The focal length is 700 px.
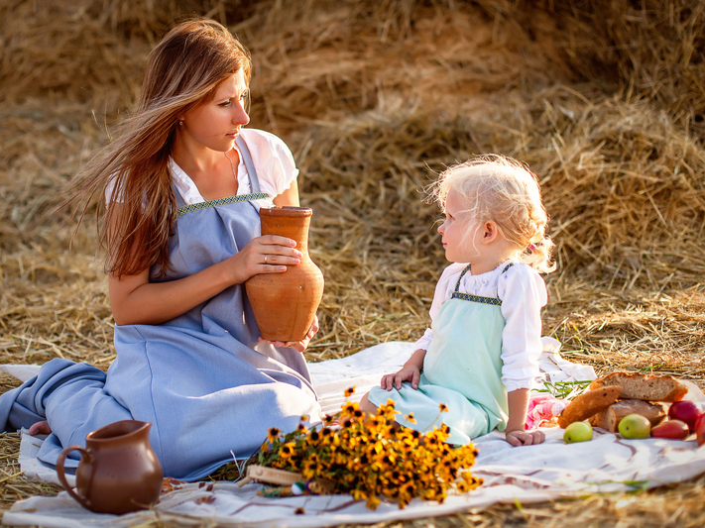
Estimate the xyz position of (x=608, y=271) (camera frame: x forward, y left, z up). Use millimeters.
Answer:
(4813, -1759, -55)

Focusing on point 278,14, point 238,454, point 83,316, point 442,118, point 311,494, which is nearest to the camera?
point 311,494

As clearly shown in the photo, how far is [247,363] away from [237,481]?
539 millimetres

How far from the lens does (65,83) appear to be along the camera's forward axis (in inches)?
320

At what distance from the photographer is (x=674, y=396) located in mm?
2645

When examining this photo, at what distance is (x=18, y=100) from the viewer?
824cm

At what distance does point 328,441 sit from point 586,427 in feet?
3.28

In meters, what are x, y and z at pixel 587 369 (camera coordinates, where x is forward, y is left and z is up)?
(3.41, -1.14, -0.52)

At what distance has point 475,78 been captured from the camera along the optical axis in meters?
6.71

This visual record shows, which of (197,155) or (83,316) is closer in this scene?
(197,155)

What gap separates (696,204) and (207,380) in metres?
3.95

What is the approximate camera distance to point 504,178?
2.63m

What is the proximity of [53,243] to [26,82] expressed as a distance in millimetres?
2967

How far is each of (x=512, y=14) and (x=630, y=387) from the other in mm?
4963

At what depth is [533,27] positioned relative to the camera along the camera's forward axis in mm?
6735

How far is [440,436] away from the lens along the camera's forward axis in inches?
86.7

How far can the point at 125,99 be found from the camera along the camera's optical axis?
757 centimetres

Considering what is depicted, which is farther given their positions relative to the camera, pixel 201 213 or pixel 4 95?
pixel 4 95

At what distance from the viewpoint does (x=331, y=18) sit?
7041 mm

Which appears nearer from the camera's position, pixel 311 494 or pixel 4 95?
pixel 311 494

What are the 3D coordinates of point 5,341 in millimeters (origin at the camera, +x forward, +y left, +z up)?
(4381, 2160, -482)

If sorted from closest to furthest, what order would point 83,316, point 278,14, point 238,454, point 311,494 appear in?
point 311,494, point 238,454, point 83,316, point 278,14

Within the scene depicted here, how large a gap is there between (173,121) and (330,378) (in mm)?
1608
